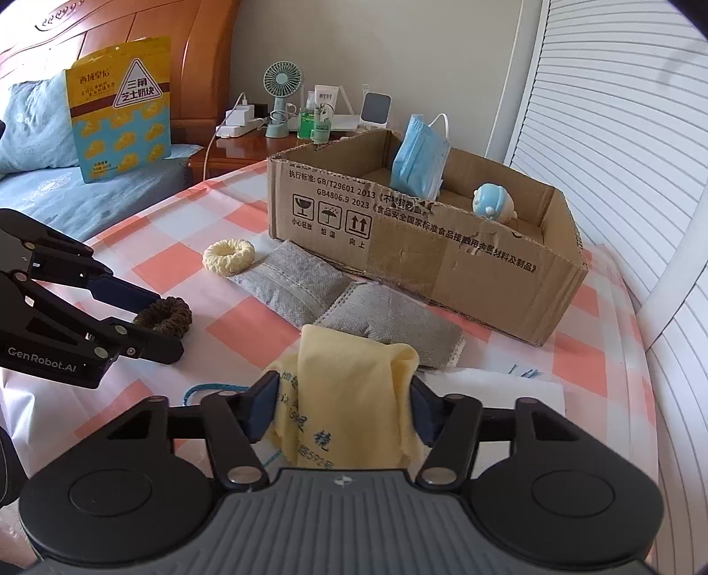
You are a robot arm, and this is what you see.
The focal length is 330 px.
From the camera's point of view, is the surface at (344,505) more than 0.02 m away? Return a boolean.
true
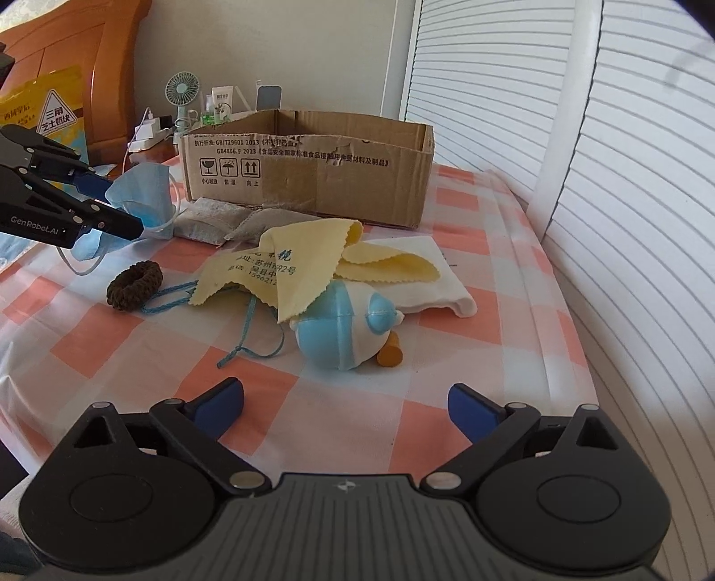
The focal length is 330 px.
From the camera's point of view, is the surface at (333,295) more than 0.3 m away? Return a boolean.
false
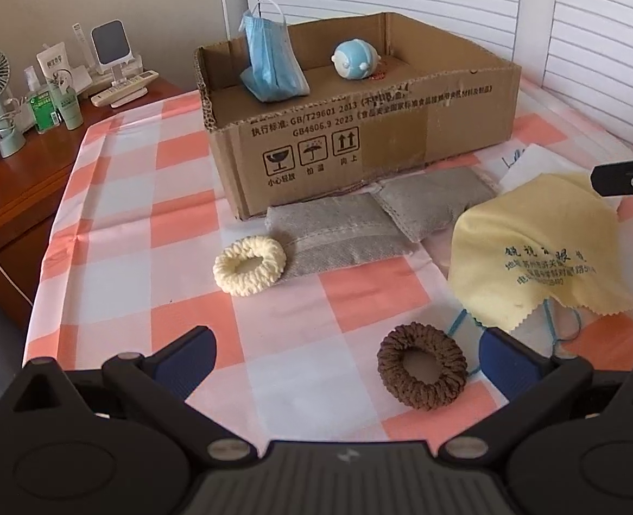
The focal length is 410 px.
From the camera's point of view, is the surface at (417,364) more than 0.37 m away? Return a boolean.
false
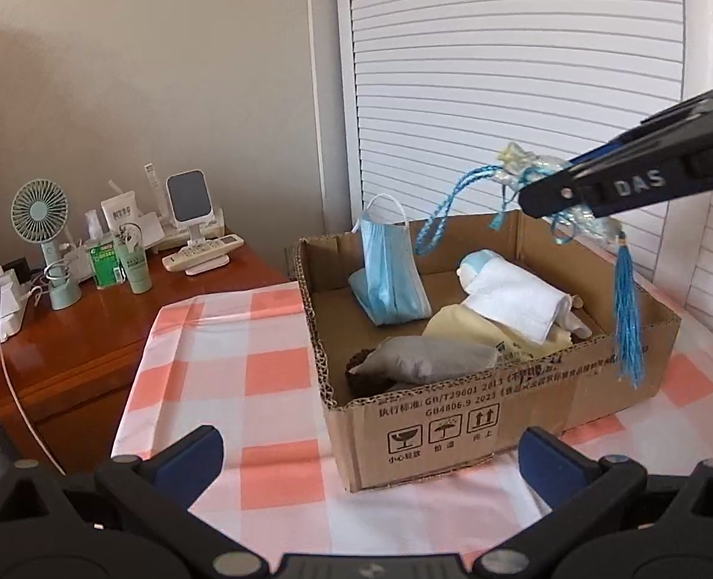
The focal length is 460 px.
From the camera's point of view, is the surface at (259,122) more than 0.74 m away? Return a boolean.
true
